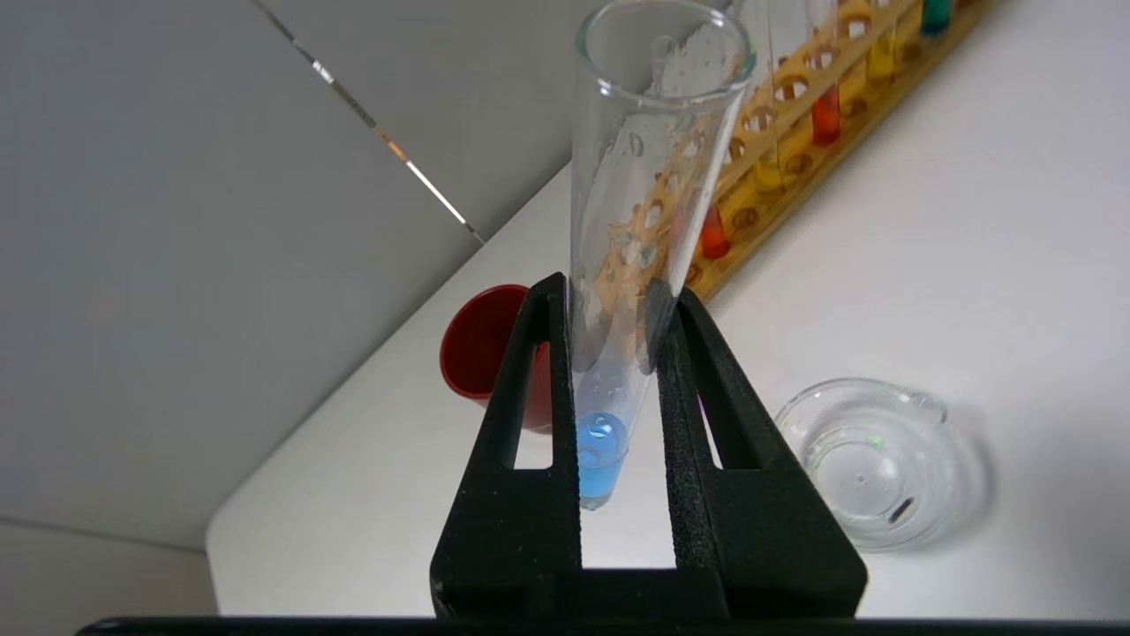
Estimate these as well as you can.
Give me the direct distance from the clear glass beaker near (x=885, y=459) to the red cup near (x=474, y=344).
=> About 0.266 meters.
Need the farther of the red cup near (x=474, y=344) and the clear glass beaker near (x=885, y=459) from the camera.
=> My answer is the red cup.
